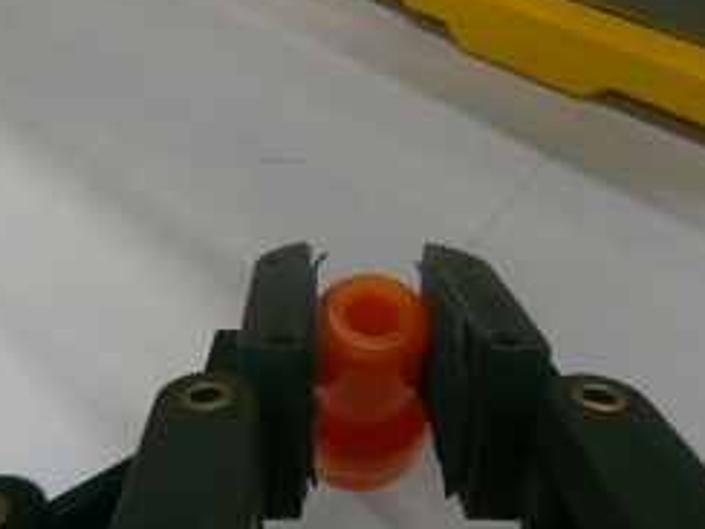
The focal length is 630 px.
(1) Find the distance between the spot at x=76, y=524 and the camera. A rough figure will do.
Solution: 0.06 m
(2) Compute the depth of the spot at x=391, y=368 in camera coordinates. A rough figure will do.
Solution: 0.09 m
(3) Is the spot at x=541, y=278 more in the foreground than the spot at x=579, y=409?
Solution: No
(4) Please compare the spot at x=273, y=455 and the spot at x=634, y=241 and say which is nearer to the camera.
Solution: The spot at x=273, y=455
